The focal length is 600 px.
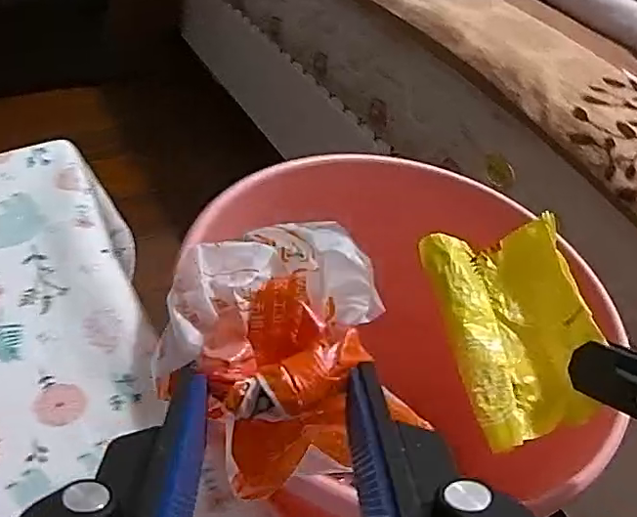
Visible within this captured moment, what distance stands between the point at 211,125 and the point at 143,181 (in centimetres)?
24.7

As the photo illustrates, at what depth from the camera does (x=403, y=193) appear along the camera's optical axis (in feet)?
1.159

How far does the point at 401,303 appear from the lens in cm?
40.1

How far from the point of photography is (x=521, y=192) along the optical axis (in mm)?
624

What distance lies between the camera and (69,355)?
0.248 meters

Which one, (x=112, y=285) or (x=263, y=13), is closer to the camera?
(x=112, y=285)

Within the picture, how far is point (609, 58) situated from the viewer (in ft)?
2.144

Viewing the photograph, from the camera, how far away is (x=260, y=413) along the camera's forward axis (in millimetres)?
127

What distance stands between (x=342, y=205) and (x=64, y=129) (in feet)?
3.337

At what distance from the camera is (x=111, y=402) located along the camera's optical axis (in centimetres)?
23.6

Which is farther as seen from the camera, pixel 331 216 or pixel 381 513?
pixel 331 216

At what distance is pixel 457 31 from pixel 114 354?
56.5cm

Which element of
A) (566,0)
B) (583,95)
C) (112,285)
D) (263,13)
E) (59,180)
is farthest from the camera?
(263,13)

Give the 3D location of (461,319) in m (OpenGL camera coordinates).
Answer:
(0.055, -0.023, -0.225)

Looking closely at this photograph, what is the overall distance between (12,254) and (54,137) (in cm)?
98.3

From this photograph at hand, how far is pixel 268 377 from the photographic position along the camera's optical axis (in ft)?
0.408

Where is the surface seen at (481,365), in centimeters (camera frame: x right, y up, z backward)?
(6.0, -4.0, -21.5)

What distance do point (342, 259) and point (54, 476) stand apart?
0.151 meters

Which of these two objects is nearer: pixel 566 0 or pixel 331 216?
pixel 331 216

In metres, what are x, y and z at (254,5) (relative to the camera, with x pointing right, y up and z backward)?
(-0.113, 0.464, -1.031)

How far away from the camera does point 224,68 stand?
46.75 inches

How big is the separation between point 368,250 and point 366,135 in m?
0.496

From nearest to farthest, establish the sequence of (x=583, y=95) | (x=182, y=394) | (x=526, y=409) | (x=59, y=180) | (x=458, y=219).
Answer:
1. (x=182, y=394)
2. (x=526, y=409)
3. (x=59, y=180)
4. (x=458, y=219)
5. (x=583, y=95)
